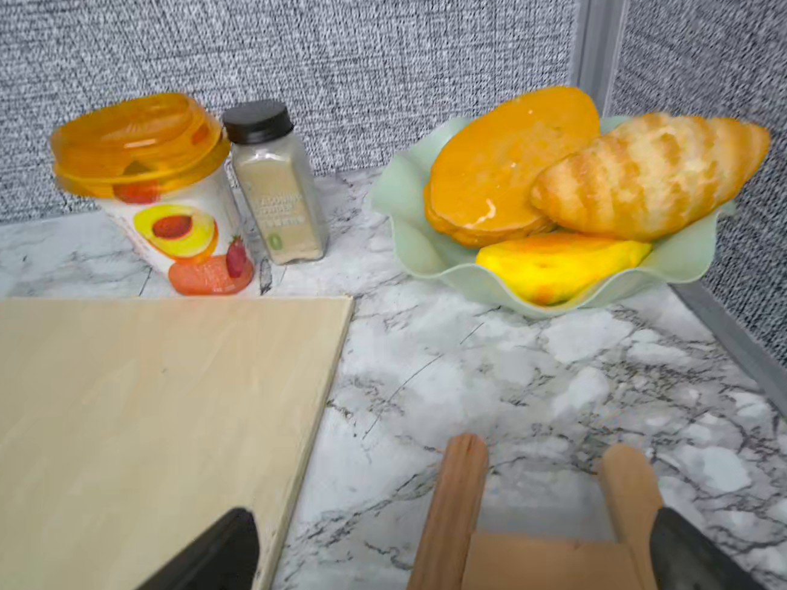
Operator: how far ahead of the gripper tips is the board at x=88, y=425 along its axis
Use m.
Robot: 0.118
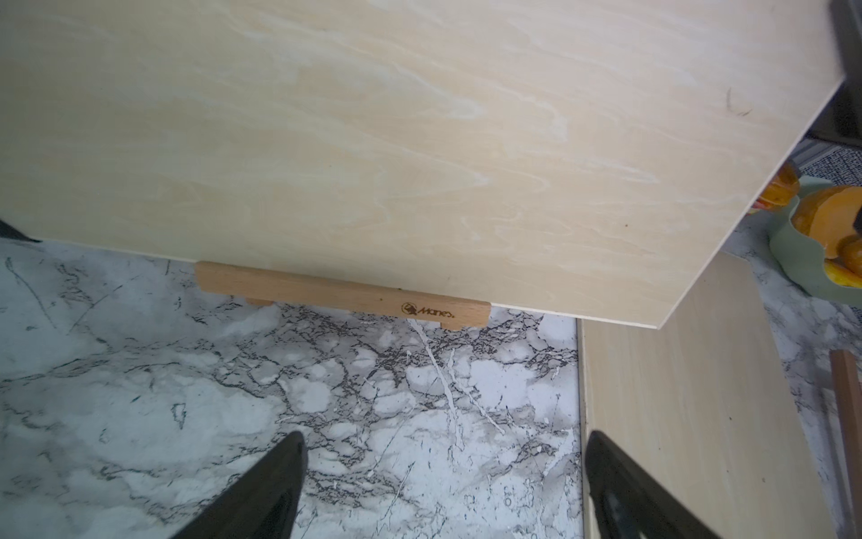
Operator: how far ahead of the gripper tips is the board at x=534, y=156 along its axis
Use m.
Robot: 0.098
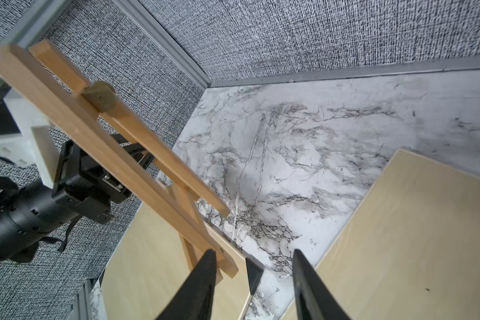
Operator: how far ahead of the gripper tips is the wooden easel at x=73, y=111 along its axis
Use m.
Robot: 0.044
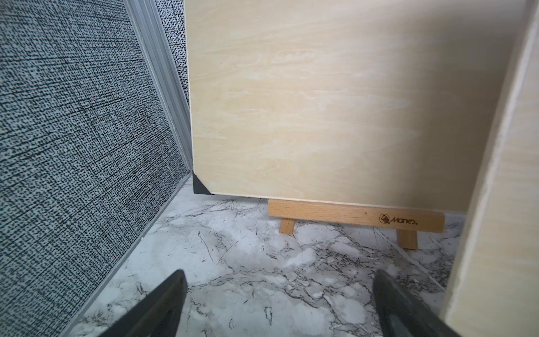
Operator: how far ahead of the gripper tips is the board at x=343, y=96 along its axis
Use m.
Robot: 0.167
